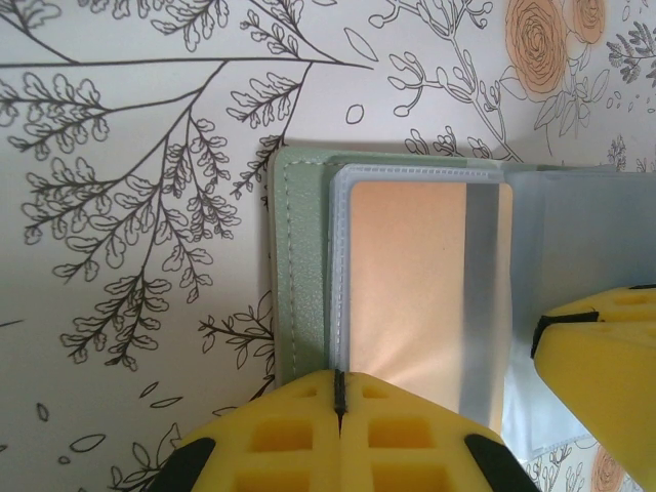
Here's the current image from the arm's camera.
In this image, the depth of the spot at <557, 365> is roughly 10.8 centimeters.
Of the open card holder at <303, 256> and the spot at <500, 429>, the camera is closer to the open card holder at <303, 256>.
Comparing the spot at <217, 318> and the spot at <428, 315>, the more distant object is the spot at <428, 315>.
